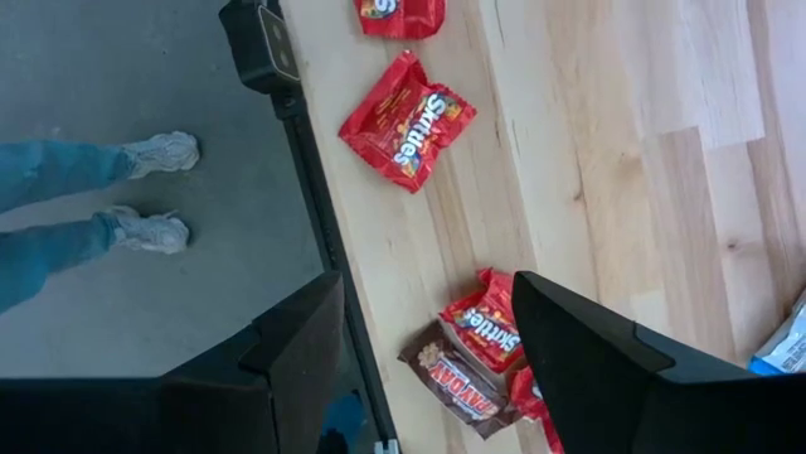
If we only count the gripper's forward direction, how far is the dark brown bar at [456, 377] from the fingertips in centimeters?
Around 14.9 centimetres.

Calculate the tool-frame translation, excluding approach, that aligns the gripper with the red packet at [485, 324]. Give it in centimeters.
Right: 5.1 centimetres and down: 11.8 centimetres.

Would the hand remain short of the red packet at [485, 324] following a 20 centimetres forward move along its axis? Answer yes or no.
No.

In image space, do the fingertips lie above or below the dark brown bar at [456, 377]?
Above.

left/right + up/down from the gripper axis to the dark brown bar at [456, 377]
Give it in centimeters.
Right: 3.1 centimetres and down: 15.8 centimetres.

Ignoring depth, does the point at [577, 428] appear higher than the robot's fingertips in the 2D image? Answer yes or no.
No.

